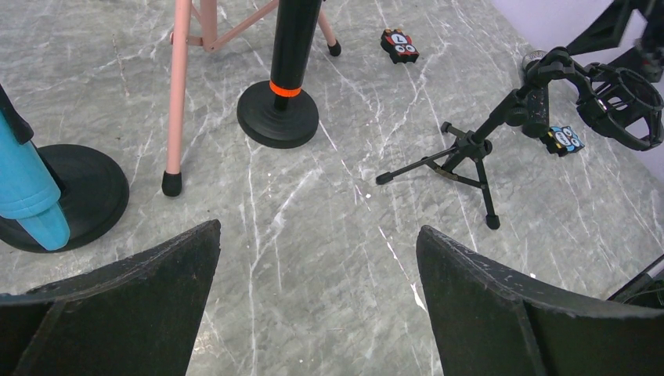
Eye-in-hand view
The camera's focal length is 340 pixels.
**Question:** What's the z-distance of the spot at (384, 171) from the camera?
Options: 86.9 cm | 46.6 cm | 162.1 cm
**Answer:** 46.6 cm

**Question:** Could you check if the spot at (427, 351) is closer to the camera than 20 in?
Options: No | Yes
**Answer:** Yes

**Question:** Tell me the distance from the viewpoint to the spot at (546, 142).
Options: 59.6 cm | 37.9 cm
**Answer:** 59.6 cm

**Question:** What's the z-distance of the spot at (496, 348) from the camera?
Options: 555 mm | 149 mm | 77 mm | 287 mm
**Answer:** 77 mm

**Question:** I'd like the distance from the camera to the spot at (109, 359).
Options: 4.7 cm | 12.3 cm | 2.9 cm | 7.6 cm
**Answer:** 7.6 cm

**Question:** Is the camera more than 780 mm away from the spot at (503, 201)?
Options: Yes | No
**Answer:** No

